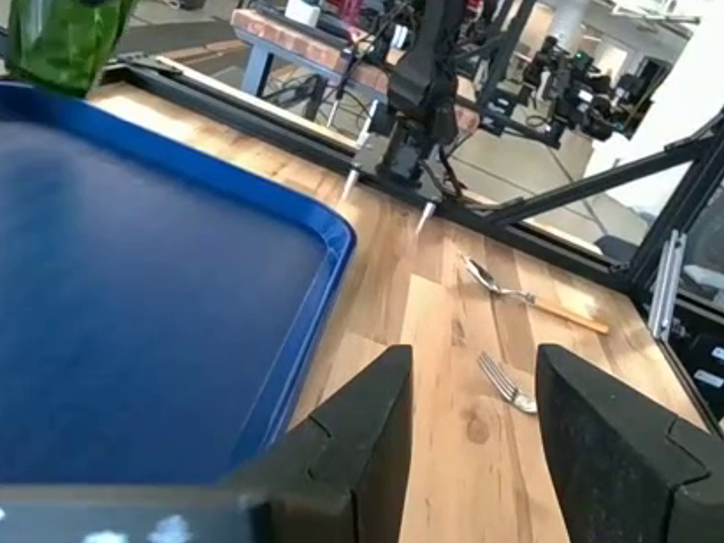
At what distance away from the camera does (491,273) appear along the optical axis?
0.65m

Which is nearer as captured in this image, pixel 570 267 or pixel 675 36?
pixel 570 267

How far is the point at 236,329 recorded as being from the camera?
39.8cm

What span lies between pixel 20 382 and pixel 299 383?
138mm

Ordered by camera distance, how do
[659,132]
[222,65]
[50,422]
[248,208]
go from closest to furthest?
[50,422] < [248,208] < [222,65] < [659,132]

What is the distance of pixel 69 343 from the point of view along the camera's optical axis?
334mm

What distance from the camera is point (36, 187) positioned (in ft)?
1.51

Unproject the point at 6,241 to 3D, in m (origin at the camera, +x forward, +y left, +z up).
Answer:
(0.392, 0.227, 0.019)

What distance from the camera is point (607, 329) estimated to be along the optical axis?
2.090 feet

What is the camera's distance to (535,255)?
76.4 centimetres

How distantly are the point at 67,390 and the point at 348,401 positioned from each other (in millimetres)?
272

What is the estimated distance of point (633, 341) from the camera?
63.1 centimetres

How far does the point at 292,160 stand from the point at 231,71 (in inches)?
120.10

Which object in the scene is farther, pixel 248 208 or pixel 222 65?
pixel 222 65

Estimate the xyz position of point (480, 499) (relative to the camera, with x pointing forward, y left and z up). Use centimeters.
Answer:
(33.7, -7.2, -13.8)

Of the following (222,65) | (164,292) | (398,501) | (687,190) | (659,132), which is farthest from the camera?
(659,132)

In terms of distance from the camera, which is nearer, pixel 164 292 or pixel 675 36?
pixel 164 292

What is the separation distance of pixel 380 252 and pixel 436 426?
0.25 meters

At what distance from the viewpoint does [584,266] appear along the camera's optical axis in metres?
0.76

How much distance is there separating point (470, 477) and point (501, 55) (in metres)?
2.40

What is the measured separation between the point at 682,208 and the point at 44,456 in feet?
2.40

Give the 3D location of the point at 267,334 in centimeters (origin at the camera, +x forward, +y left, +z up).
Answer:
(40.4, 6.3, -4.4)

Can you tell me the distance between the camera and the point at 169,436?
302 millimetres
